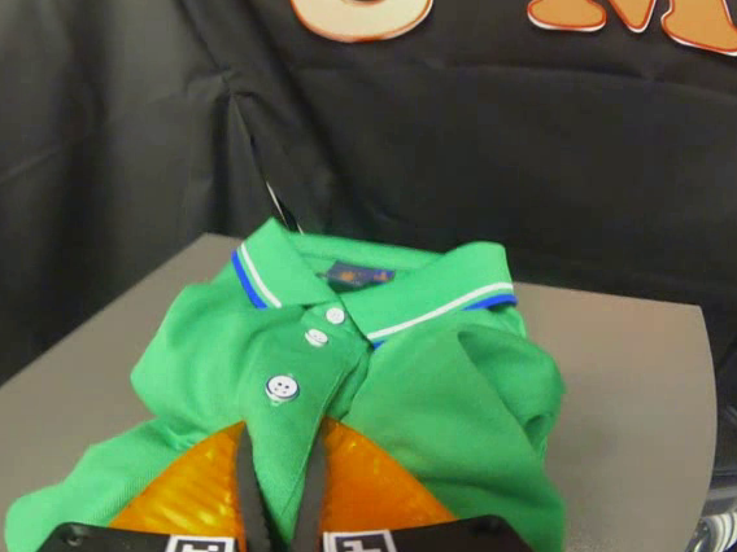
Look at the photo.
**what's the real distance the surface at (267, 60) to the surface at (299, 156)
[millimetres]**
269 mm

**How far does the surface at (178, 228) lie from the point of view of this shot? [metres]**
0.820 m

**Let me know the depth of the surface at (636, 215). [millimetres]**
641 mm

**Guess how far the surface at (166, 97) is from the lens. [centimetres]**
72.8 cm

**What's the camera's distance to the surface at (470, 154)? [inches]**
29.1 in

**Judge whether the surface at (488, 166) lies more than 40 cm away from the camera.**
yes

